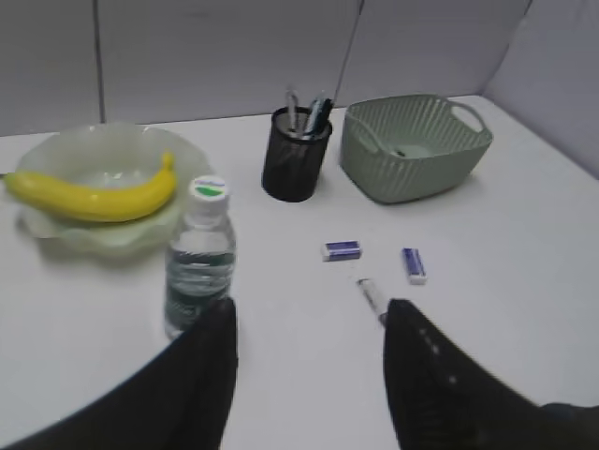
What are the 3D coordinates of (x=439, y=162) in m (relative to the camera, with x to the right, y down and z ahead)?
(0.187, -0.061, 0.620)

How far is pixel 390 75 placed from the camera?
2.819ft

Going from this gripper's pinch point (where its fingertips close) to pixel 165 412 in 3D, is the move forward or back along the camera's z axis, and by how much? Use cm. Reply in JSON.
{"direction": "back", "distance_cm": 5.0}

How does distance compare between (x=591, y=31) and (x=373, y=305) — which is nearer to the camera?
(x=373, y=305)

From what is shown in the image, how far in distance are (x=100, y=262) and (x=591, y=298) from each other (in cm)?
59.6

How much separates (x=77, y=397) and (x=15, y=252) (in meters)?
0.184

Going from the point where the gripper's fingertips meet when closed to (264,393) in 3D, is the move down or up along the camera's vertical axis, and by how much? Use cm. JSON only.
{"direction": "down", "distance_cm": 13.5}

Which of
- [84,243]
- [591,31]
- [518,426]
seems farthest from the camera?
[591,31]

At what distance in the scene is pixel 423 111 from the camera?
75.7cm

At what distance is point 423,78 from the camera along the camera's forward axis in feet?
2.962

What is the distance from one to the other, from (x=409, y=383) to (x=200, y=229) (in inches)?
10.90

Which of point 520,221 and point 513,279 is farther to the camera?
point 520,221

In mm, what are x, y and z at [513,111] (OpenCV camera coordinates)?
(445, -202, 966)

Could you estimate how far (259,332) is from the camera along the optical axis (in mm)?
463

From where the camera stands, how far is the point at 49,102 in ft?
2.034

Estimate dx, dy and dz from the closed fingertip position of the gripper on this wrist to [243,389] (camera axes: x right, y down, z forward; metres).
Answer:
(-0.053, 0.131, 0.296)

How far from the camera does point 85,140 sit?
570 mm

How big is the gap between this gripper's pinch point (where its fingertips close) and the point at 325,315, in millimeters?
383

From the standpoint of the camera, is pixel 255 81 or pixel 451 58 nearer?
pixel 255 81

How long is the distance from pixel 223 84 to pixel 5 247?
0.379m

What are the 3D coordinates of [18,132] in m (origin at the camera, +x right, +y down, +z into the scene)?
(-0.380, -0.102, 0.628)

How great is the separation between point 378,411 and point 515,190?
1.564 feet

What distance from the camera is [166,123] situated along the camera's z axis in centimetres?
71.3

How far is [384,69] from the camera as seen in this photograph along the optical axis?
0.842m

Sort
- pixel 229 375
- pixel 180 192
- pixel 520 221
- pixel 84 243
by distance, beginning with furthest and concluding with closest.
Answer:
pixel 520 221, pixel 180 192, pixel 84 243, pixel 229 375

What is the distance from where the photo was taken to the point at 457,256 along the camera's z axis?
0.604 metres

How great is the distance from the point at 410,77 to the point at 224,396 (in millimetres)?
865
